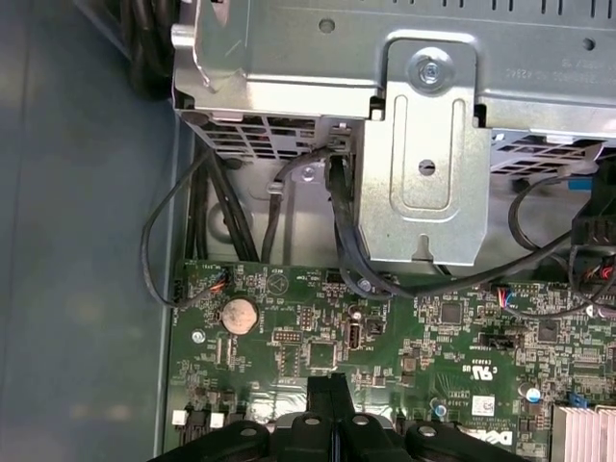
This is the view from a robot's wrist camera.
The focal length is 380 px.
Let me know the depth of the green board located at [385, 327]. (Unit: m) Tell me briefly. It's 0.222 m away.
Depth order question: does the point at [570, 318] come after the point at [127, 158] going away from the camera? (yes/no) Yes
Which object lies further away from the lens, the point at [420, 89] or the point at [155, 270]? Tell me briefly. It's the point at [155, 270].
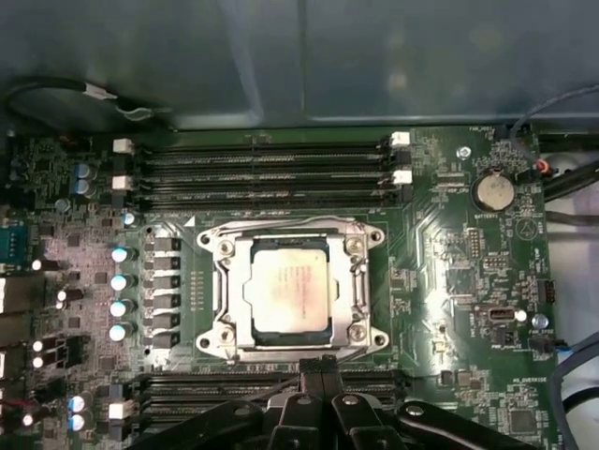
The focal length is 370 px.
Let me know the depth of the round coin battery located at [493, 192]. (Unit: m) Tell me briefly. It's 0.201 m away.
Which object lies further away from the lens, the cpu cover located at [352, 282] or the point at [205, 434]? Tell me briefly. It's the cpu cover located at [352, 282].
